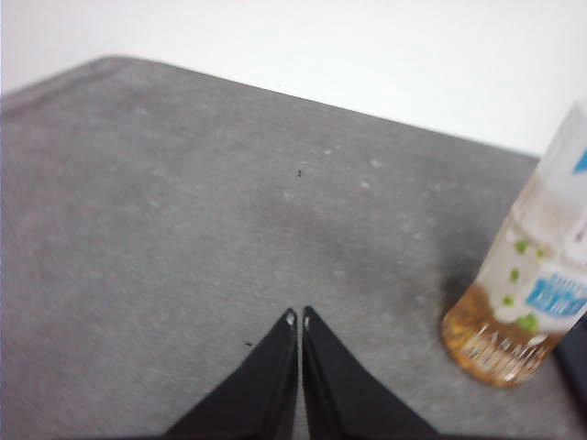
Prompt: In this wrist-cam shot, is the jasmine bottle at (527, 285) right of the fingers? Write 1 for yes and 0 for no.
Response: 1

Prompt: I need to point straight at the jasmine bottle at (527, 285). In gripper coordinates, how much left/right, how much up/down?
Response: 127 mm to the right and 46 mm down

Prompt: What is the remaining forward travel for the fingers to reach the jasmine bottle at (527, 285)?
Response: ~103 mm

